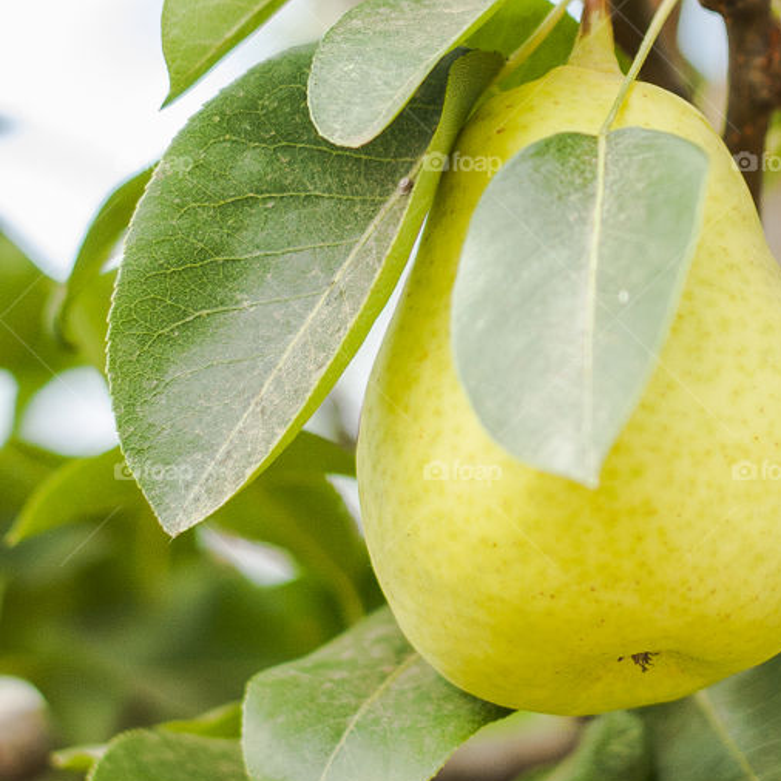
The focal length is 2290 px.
Query: Camera-to-green leaf at (260, 275) range?
Options: 316 mm | 632 mm
Result: 316 mm
Query: How far does the camera sit from the pear at (667, 486)?
Options: 554 mm | 1050 mm | 292 mm | 1992 mm
Result: 292 mm
Query: For this image, determine the depth of the point at (681, 490).
Options: 292 mm | 416 mm
Result: 292 mm
Query: Which has the larger depth value, the point at (656, 289) or the point at (469, 130)?
Options: the point at (469, 130) | the point at (656, 289)
Result: the point at (469, 130)
Query: Find the distance between the point at (181, 491) and the camera.
Options: 617 mm | 299 mm
Result: 299 mm
